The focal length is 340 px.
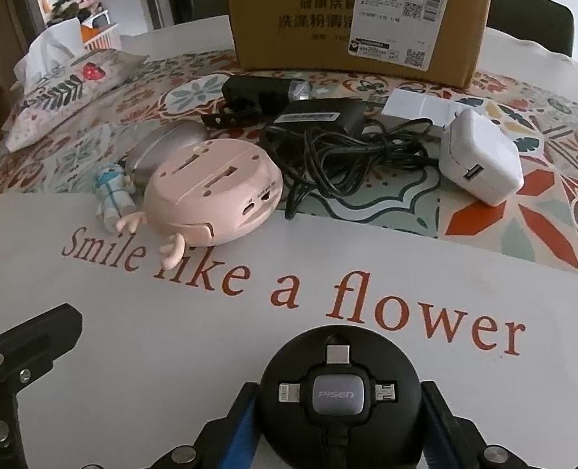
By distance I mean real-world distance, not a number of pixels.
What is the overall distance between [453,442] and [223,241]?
0.404ft

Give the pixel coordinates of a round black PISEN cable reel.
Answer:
[341, 408]

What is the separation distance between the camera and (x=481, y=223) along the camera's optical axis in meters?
0.16

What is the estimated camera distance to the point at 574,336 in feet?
0.37

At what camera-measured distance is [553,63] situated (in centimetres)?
38.5

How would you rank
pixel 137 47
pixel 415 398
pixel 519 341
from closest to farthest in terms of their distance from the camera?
pixel 415 398 → pixel 519 341 → pixel 137 47

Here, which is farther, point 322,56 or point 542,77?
point 542,77

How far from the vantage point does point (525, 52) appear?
0.40 meters

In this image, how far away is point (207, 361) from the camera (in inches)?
5.31

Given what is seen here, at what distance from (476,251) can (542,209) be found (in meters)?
0.07

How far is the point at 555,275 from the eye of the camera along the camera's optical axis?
0.446ft

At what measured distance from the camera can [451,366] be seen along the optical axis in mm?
117

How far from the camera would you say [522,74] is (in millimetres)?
325

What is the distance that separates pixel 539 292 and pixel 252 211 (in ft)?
0.48

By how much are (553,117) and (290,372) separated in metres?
0.34

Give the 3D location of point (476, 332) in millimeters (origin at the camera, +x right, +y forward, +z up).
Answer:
(81, 125, -40)

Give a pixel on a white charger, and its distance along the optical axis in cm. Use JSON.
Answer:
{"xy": [482, 162], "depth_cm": 15.0}

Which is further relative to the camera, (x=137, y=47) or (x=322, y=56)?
(x=137, y=47)

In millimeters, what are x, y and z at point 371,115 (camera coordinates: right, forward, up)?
(60, 244, 93)
